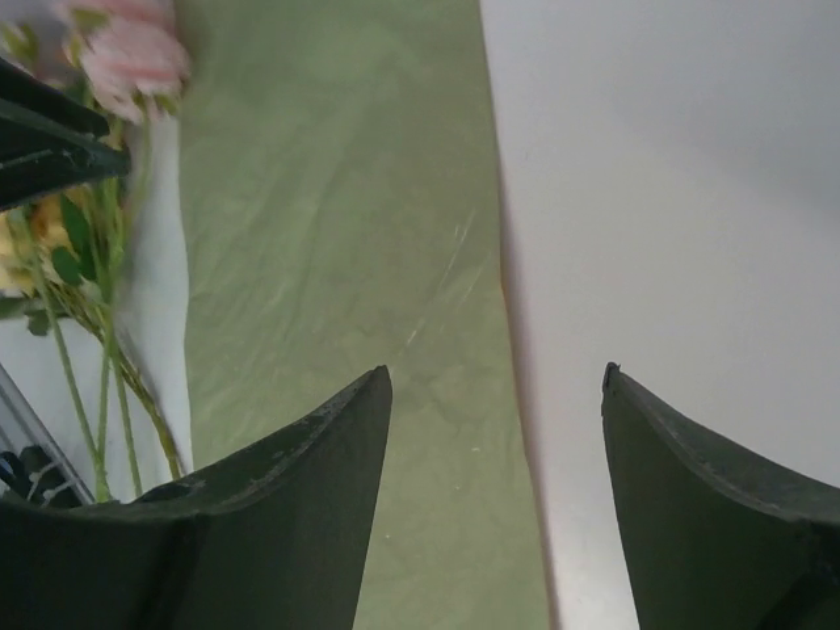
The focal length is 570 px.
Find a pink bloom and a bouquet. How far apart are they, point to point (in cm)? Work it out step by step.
Pink bloom: at (134, 62), depth: about 42.4 cm
Bouquet: at (45, 248), depth: about 44.8 cm
Gap across the image: about 16.3 cm
Depth gap = 44.8 - 42.4 = 2.4 cm
Total distance = sqrt(gap across the image^2 + depth gap^2) = sqrt(16.3^2 + 2.4^2) = 16.5 cm
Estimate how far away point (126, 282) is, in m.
0.47
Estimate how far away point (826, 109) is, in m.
0.25
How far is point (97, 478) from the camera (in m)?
0.47
